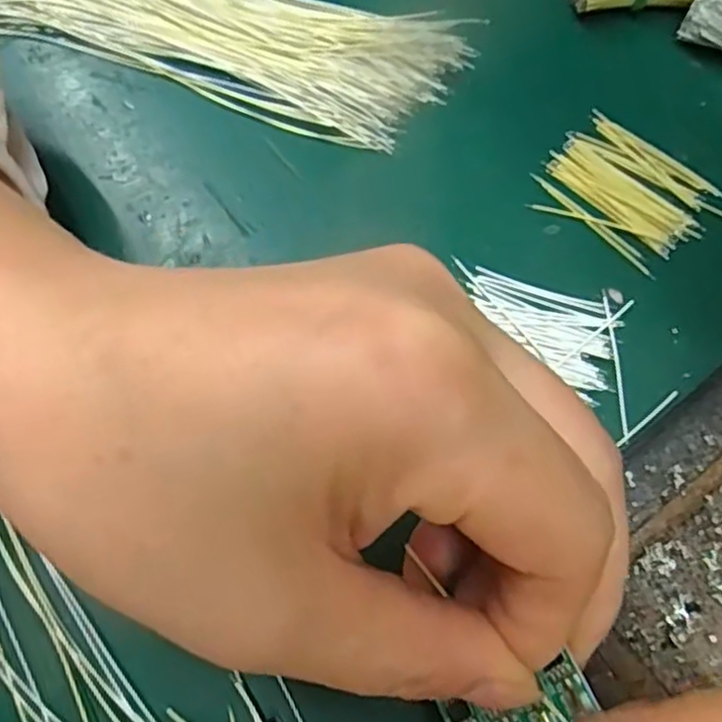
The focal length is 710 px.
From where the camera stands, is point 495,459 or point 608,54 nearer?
point 495,459

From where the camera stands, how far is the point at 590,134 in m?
0.243

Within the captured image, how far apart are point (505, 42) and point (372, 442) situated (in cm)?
21.2

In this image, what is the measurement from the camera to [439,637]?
0.125 m

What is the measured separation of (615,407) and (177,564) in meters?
0.148

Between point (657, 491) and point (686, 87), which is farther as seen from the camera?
point (686, 87)

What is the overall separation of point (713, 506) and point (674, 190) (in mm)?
106

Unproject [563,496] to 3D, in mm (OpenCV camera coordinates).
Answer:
(31, 21, 108)

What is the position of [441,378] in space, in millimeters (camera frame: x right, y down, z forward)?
(11, 2, 100)

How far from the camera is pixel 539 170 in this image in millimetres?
239

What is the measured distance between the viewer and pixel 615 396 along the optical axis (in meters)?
0.212

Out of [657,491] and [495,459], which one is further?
[657,491]

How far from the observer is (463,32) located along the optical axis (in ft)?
0.836

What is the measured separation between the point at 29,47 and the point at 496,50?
177mm

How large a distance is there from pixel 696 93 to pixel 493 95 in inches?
2.85

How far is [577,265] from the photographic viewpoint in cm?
22.8

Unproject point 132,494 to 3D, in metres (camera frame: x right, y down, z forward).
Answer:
(-0.033, 0.020, 0.107)

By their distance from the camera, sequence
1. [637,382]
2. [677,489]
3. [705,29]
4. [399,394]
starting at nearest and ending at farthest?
[399,394]
[677,489]
[637,382]
[705,29]

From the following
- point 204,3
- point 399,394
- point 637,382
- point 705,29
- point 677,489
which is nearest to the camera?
point 399,394

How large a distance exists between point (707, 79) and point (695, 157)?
0.035 meters

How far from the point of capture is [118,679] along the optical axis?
195 millimetres

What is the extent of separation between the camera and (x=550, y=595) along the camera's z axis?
11.7cm

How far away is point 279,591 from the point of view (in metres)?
0.111
